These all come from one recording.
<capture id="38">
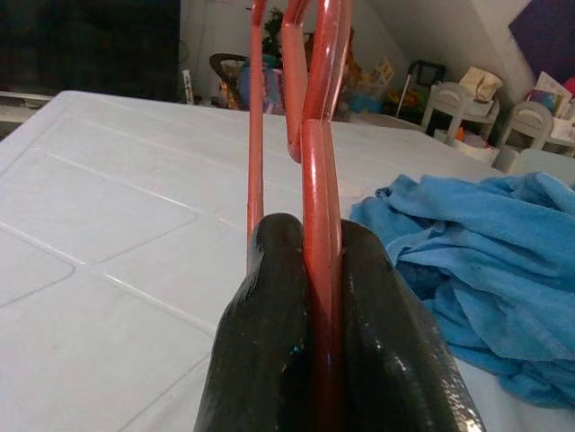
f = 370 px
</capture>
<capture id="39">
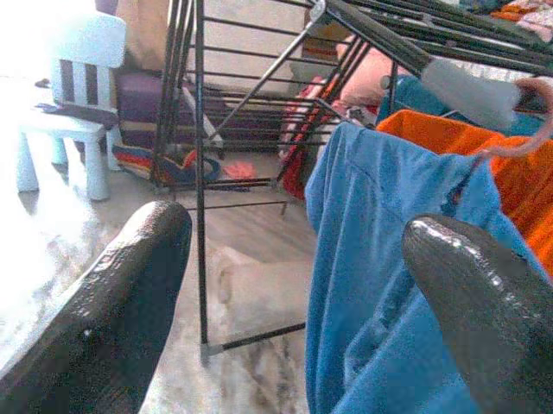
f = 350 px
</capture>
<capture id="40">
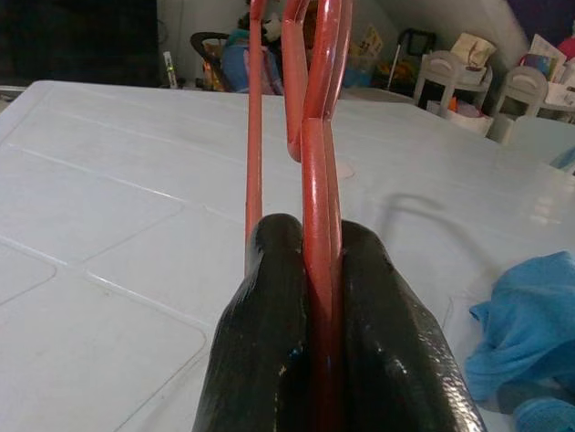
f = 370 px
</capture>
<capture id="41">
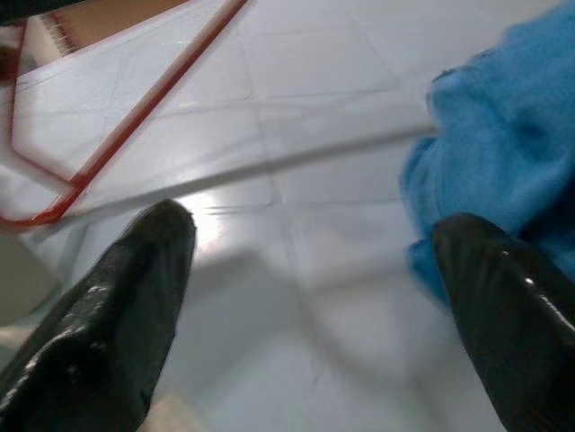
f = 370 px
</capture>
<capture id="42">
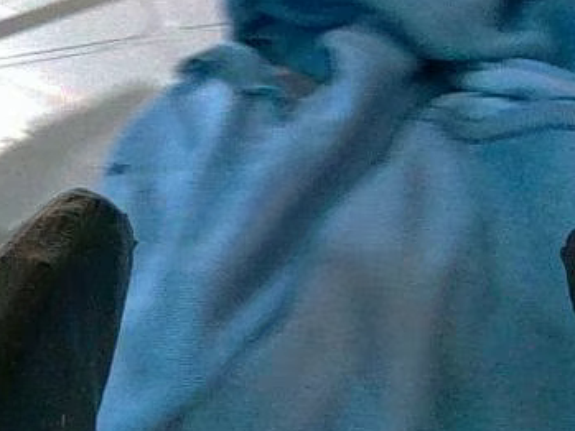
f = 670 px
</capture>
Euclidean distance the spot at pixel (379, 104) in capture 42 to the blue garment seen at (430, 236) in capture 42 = 4.4 centimetres
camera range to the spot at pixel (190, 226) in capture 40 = 29.1 centimetres
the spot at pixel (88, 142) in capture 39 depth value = 115.2 centimetres
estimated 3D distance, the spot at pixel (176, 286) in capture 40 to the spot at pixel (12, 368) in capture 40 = 8.7 centimetres
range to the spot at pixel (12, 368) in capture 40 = 17.1 centimetres
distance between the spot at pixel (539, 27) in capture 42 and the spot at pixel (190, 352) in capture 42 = 14.0 centimetres
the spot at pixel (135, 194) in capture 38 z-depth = 34.8 centimetres
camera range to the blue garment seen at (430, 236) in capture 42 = 16.1 centimetres
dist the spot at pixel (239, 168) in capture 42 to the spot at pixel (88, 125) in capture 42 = 7.4 centimetres
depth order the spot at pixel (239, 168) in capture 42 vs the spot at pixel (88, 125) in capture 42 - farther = The spot at pixel (88, 125) in capture 42
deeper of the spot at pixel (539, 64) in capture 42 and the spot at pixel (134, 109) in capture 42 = The spot at pixel (134, 109) in capture 42
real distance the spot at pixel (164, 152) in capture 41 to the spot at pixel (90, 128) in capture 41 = 6.2 centimetres
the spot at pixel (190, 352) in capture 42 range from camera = 13.9 centimetres
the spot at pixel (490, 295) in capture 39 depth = 6.8 centimetres
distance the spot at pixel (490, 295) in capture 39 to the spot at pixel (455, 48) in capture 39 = 48.9 centimetres
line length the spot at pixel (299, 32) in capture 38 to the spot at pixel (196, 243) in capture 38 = 20.0 centimetres
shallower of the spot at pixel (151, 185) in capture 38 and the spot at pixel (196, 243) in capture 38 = The spot at pixel (196, 243) in capture 38
